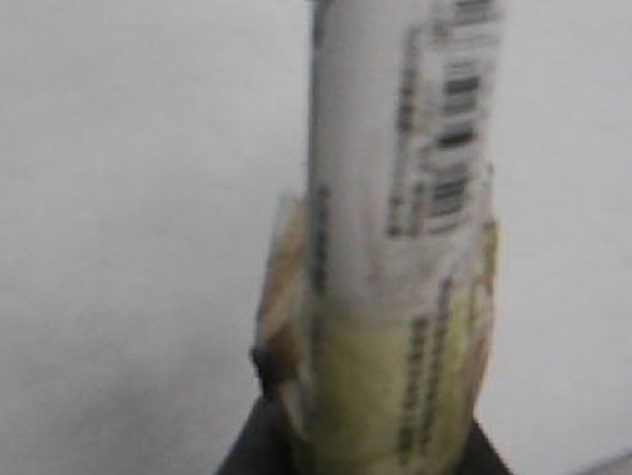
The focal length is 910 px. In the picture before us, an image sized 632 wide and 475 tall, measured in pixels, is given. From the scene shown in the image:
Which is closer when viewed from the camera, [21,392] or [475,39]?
[475,39]

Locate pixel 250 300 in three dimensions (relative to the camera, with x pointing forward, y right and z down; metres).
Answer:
(0.204, -0.015, 0.014)

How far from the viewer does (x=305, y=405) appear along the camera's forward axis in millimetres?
89

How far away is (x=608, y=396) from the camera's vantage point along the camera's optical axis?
23.5 centimetres

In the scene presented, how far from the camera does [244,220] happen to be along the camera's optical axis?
7.72 inches

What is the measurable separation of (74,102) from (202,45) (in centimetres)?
2.7

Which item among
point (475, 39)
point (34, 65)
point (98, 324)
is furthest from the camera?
point (98, 324)

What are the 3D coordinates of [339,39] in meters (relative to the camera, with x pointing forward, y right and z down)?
(0.067, 0.002, -0.015)

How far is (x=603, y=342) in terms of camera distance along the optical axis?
0.228 metres

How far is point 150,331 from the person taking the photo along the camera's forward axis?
0.203m

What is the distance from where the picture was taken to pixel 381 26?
6.4cm

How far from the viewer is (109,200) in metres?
0.190

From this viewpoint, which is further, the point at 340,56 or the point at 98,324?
the point at 98,324

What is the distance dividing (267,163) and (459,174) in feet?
0.401

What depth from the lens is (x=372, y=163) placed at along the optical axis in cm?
7.1

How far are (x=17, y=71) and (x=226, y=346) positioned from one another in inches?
2.91

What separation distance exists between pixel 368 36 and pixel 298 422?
0.042 metres

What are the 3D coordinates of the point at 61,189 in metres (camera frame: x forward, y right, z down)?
(0.187, -0.051, -0.010)

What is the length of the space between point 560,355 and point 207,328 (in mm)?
89

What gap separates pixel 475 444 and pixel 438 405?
0.055 ft

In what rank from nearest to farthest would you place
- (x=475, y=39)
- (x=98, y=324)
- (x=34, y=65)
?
(x=475, y=39) → (x=34, y=65) → (x=98, y=324)

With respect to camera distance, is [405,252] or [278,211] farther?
[278,211]

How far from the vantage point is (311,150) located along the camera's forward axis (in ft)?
0.245
